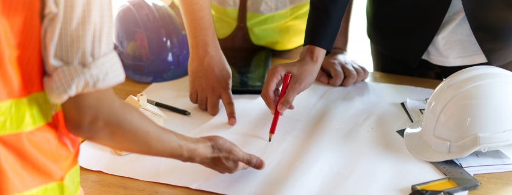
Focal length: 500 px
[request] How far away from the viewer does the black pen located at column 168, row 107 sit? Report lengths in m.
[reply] Looks like 1.26 meters.
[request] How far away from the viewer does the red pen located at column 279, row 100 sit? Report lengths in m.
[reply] Looks like 1.18 meters.
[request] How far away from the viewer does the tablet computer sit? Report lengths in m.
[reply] Looks like 1.43 meters.
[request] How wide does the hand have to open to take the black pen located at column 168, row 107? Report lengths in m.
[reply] Maybe 0.01 meters.
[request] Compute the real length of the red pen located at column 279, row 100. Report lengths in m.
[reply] About 0.16 meters, I think.
